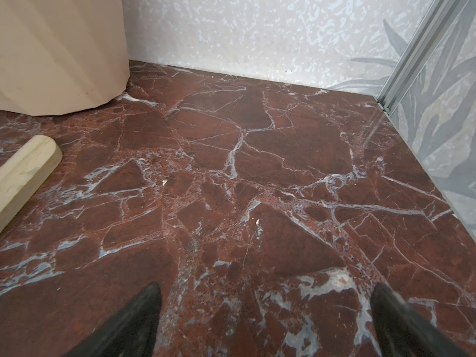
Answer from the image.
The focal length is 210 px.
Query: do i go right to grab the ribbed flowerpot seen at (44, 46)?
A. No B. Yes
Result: A
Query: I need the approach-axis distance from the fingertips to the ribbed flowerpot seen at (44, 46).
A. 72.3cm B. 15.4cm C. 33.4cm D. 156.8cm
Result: B
